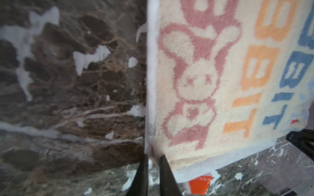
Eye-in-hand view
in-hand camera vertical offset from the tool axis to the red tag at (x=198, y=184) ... 6.6 centimeters down
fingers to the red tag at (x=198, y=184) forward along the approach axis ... 1.6 centimeters
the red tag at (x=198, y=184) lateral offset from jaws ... 5.9 centimeters right
